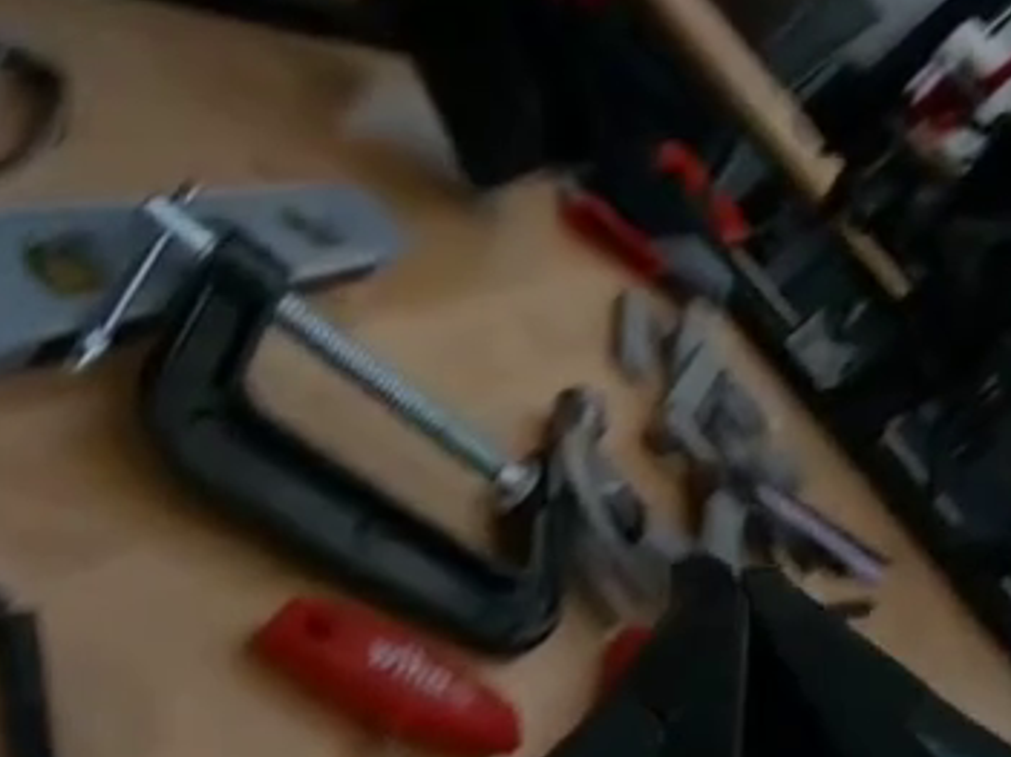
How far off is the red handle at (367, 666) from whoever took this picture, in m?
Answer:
0.237m.
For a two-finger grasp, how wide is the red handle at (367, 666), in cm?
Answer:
2.5cm.
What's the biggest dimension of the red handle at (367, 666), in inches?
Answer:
2.9in.
